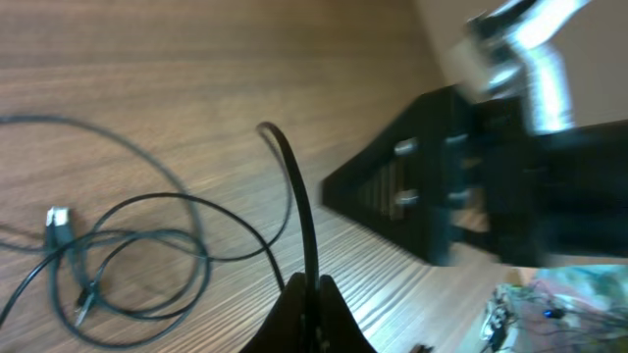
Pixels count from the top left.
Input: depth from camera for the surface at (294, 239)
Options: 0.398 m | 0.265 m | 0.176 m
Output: 0.398 m
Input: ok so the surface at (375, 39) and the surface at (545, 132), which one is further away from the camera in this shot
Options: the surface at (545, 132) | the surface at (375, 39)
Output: the surface at (375, 39)
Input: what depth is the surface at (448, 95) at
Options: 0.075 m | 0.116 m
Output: 0.116 m
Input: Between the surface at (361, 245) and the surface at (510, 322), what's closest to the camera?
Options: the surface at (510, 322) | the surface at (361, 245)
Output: the surface at (361, 245)
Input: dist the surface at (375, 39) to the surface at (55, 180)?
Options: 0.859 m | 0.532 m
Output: 0.532 m
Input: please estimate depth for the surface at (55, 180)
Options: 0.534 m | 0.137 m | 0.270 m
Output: 0.270 m
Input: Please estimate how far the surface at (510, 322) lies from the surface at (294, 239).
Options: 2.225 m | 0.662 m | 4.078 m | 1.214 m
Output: 2.225 m
